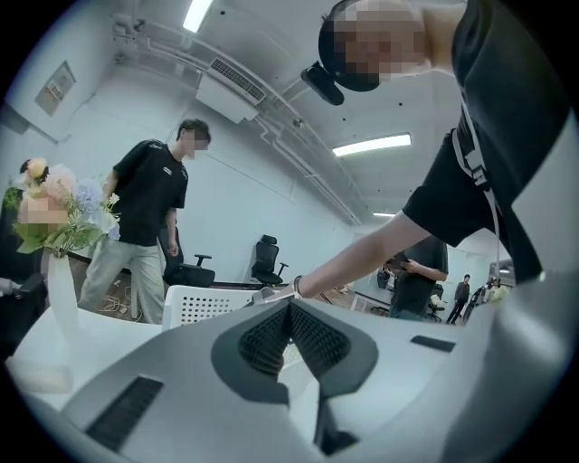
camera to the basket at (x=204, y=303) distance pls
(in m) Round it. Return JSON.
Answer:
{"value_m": 0.30}
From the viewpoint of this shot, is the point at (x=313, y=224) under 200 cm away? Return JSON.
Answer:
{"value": false}
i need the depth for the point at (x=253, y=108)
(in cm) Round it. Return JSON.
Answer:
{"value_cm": 161}
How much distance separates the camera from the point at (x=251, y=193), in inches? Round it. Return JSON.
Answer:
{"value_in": 101}
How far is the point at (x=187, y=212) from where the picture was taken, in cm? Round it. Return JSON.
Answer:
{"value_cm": 186}
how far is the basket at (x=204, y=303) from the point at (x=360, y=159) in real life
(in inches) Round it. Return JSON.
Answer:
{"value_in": 161}
